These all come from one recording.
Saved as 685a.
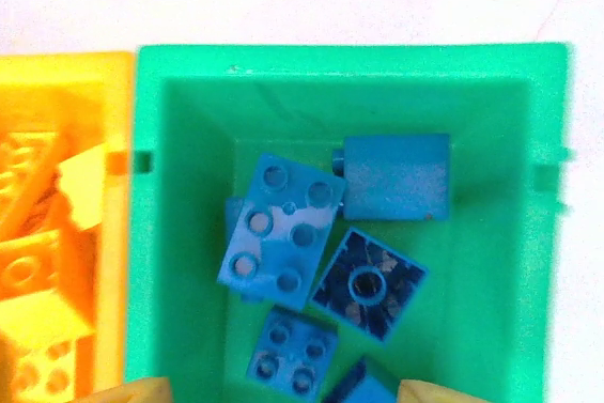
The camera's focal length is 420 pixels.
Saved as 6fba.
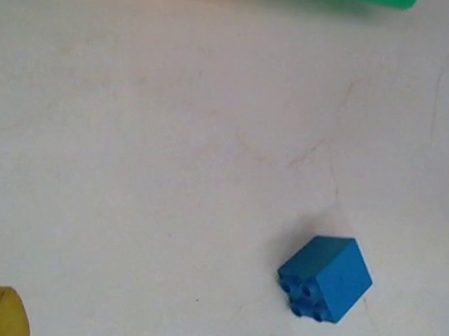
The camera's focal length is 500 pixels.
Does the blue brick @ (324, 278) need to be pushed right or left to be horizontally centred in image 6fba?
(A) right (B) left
(B)
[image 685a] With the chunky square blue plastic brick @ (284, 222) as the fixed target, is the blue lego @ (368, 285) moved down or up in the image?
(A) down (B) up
(B)
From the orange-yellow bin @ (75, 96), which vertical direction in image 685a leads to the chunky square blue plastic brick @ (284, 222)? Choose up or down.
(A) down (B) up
(A)
